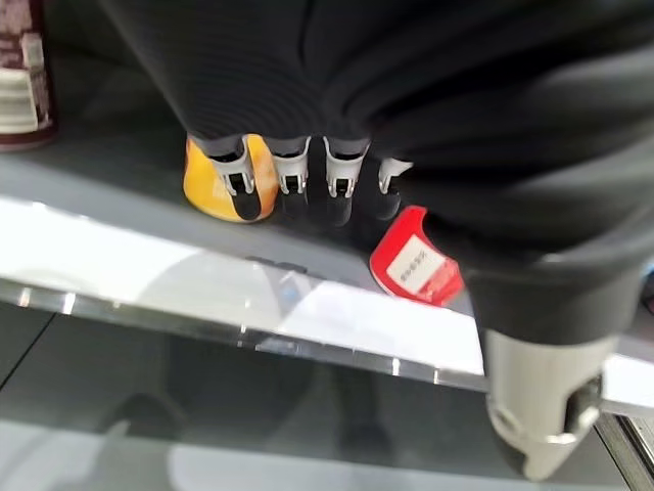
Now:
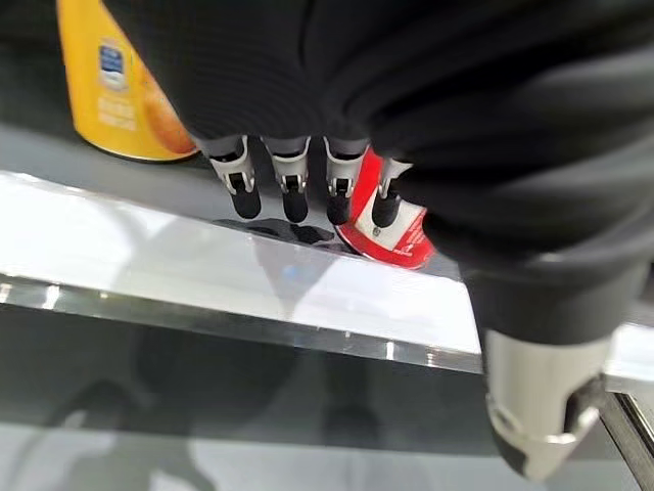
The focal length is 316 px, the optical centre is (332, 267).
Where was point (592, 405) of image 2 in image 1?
on the gripper
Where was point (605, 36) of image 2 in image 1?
on the gripper
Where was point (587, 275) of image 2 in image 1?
on the gripper
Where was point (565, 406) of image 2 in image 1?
on the gripper
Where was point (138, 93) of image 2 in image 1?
hidden
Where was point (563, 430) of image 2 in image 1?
on the gripper
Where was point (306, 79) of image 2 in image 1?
on the gripper
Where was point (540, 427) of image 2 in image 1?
on the gripper
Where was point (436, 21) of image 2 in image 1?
on the gripper
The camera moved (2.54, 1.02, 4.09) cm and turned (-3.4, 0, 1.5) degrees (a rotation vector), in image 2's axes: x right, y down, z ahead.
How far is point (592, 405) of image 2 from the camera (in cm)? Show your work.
Same point in image 1: it moves with the camera, so can't triangulate
Depth by eye ~ 6.6 cm
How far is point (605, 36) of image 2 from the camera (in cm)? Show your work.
Same point in image 1: it moves with the camera, so can't triangulate
Depth by eye ~ 3.5 cm
